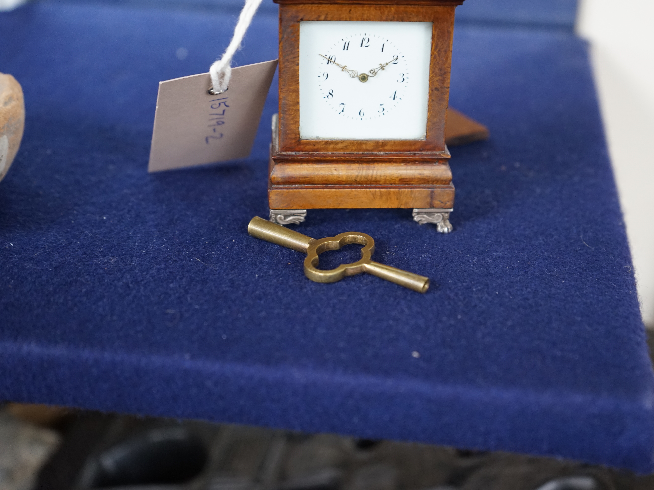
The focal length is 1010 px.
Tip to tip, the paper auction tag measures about 0.045 metres.
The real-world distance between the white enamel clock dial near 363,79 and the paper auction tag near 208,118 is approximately 0.056 metres.
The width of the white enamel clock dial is 0.035 metres.
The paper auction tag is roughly 0.028 metres across.
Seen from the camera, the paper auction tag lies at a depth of 0.301 metres.
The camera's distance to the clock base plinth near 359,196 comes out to 0.282 metres.
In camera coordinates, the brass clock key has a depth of 0.276 metres.
